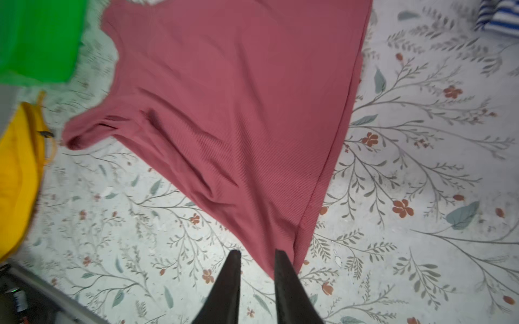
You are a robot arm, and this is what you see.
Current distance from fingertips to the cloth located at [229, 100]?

224 millimetres

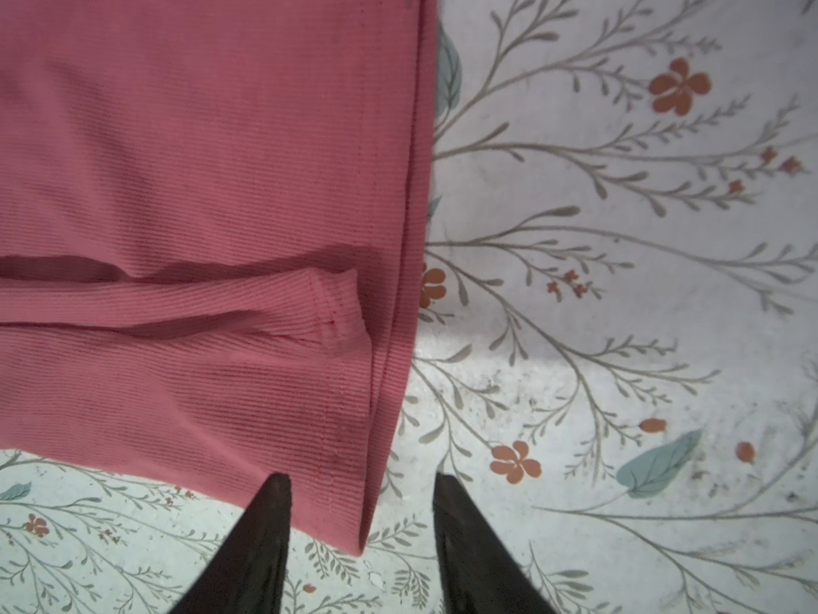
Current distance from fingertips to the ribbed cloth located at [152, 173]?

119 millimetres

